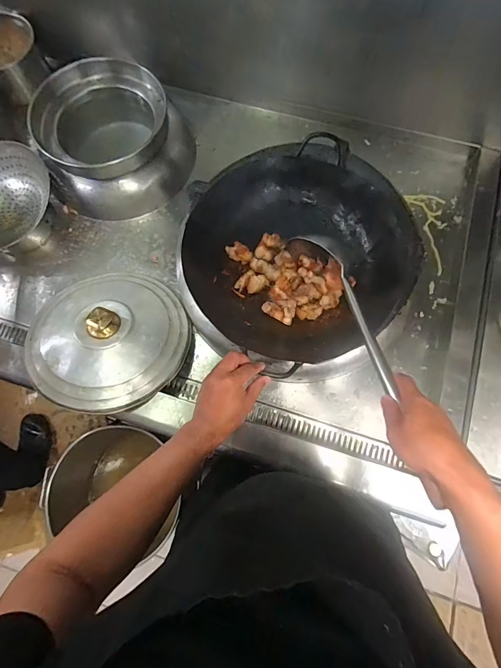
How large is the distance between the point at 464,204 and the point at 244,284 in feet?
1.932

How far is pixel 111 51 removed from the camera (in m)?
1.041

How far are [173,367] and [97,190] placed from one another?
1.576 ft

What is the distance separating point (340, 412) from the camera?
2.524ft

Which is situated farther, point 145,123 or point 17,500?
point 17,500

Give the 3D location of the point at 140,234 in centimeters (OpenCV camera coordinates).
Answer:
(-27.8, -25.1, 88.9)

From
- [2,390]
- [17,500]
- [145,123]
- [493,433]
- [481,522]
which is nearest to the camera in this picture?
[481,522]

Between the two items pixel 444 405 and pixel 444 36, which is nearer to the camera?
pixel 444 405

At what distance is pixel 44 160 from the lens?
80.4 centimetres

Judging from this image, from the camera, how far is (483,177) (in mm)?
857

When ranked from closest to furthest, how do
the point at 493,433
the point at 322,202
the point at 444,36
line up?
the point at 493,433 < the point at 322,202 < the point at 444,36

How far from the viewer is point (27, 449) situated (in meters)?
1.353

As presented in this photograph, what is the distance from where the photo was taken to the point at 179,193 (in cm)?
92.2

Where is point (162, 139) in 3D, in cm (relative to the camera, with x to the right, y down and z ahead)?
(-21.3, -47.1, 85.6)

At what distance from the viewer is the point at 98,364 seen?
717 millimetres

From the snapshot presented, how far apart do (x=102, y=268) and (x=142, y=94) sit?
1.402 ft

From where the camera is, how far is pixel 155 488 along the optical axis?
450mm

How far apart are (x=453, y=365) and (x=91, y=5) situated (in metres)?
1.280

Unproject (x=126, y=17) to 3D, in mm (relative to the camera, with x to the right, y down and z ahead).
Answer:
(-341, -870, 967)

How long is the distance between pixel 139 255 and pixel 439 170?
0.799 metres

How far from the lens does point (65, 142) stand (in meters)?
0.890

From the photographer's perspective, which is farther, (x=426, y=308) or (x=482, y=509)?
(x=426, y=308)

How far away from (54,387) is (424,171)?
1.016 metres
